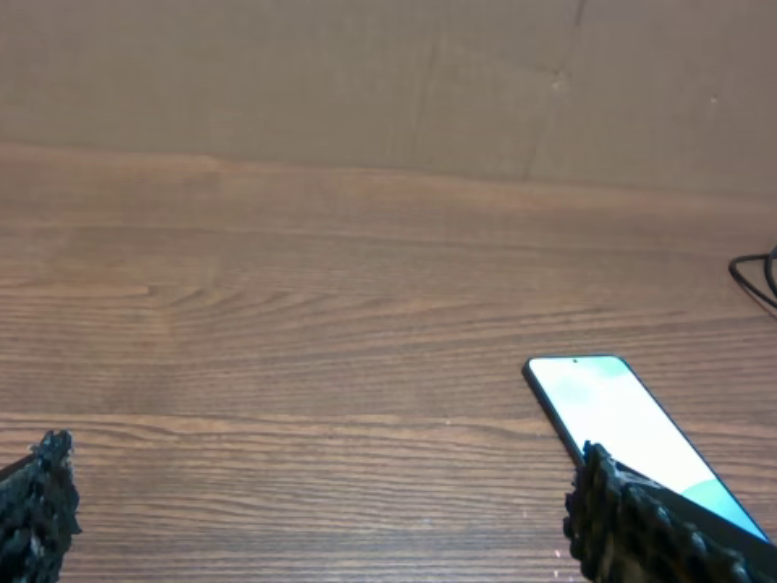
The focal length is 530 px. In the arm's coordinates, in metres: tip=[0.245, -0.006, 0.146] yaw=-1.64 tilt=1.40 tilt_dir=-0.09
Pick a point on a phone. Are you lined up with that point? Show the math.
Phone: at (604, 410)
Going straight down, the gripper lands: below the image
Error right in the image ≈ 0.193 m
Error up in the image ≈ 0.167 m
Image right, in the arm's axes = (cos(yaw), sin(yaw)) = (cos(-1.64), sin(-1.64)) = (-0.069, -0.998)
Image up, in the arm's axes = (-sin(yaw), cos(yaw)) = (0.998, -0.069)
Move = error right × image right + error up × image up = 0.193 × (-0.069, -0.998) + 0.167 × (0.998, -0.069) = (0.153, -0.204) m
Goal = tip + move = (0.245, -0.006) + (0.153, -0.204) = (0.398, -0.210) m
Length of the move = √(0.153² + (-0.204)²) = 0.255 m
Lined up (within 0.02 m)? 0.255 ≥ 0.02, so no
